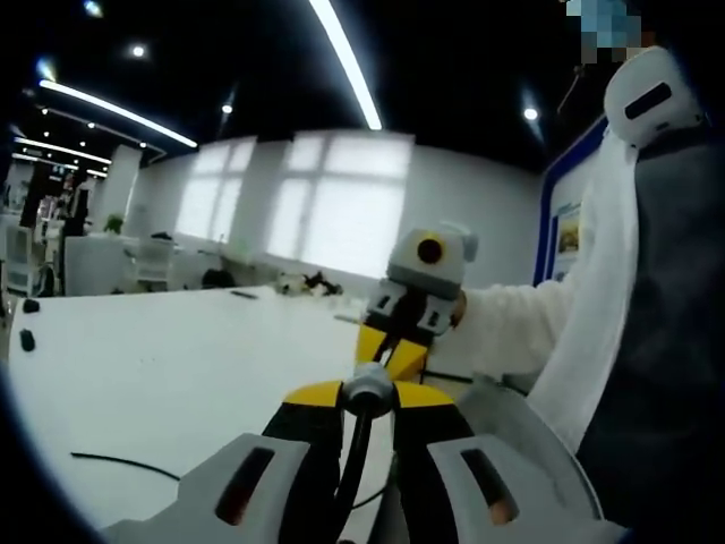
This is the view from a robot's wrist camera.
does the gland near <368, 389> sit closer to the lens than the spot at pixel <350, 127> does yes
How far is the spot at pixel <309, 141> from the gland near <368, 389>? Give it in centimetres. The gland near <368, 389> lies at a distance from the spot at pixel <309, 141> of about 333.0 cm.
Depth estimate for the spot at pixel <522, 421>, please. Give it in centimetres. The spot at pixel <522, 421> has a depth from the camera of 19.9 cm.
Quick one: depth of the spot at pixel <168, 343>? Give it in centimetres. The spot at pixel <168, 343> lies at roughly 51.3 cm from the camera.
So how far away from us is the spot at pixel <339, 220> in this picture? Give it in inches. The spot at pixel <339, 220> lies at roughly 106.1 in from the camera.
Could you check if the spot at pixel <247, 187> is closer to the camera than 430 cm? yes
